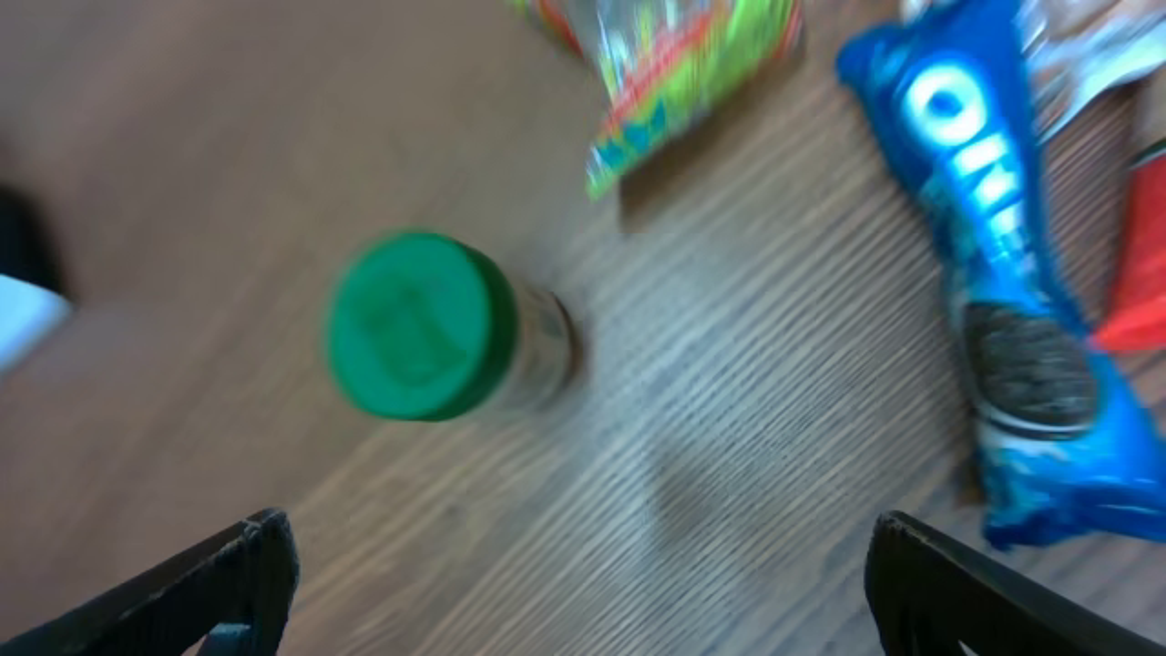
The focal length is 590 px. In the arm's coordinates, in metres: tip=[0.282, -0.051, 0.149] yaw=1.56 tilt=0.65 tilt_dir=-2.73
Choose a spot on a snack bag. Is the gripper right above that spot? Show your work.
Snack bag: at (675, 51)
Spot straight below the gripper: (692, 467)
Error right in the picture ≈ 0.004 m
Error up in the picture ≈ 0.153 m
Picture right, in the arm's axes = (cos(yaw), sin(yaw)) = (cos(1.56), sin(1.56)) = (0.011, 1.000)
Picture up, in the arm's axes = (-sin(yaw), cos(yaw)) = (-1.000, 0.011)
Move = error right × picture right + error up × picture up = 0.004 × (0.011, 1.000) + 0.153 × (-1.000, 0.011) = (-0.153, 0.006) m
Target = tip + move = (0.282, -0.051) + (-0.153, 0.006) = (0.129, -0.045) m
Length of the move = √((-0.153)² + 0.006²) = 0.153 m
Lined up (within 0.02 m)? 0.153 ≥ 0.02, so no
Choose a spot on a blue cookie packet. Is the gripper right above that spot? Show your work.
Blue cookie packet: at (933, 71)
Spot straight below the gripper: (692, 467)
Error right in the picture ≈ 0.090 m
Error up in the picture ≈ 0.137 m
Picture right, in the arm's axes = (cos(yaw), sin(yaw)) = (cos(1.56), sin(1.56)) = (0.011, 1.000)
Picture up, in the arm's axes = (-sin(yaw), cos(yaw)) = (-1.000, 0.011)
Move = error right × picture right + error up × picture up = 0.090 × (0.011, 1.000) + 0.137 × (-1.000, 0.011) = (-0.136, 0.092) m
Target = tip + move = (0.282, -0.051) + (-0.136, 0.092) = (0.146, 0.041) m
Length of the move = √((-0.136)² + 0.092²) = 0.164 m
Lined up (within 0.02 m)? 0.164 ≥ 0.02, so no
